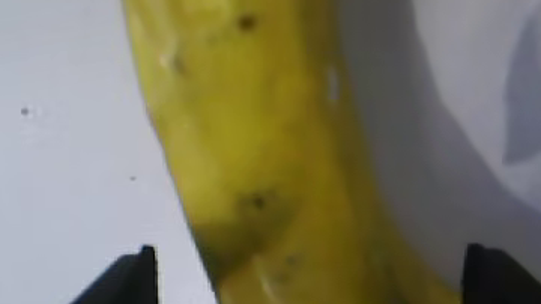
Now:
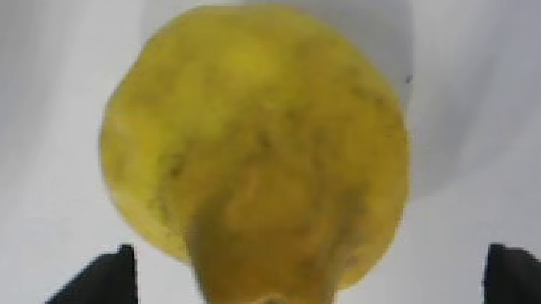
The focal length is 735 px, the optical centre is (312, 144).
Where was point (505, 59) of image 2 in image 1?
out of view
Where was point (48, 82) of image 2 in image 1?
out of view
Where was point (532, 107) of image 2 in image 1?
out of view
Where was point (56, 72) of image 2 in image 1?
out of view
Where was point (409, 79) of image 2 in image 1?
out of view
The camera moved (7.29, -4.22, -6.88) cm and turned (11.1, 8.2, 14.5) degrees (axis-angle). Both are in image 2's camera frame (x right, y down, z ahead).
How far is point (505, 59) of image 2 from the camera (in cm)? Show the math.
In image 1: out of view, so can't triangulate
Estimated depth: about 22.5 cm
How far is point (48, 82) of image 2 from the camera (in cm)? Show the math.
In image 1: out of view, so can't triangulate
Estimated depth: about 21.4 cm
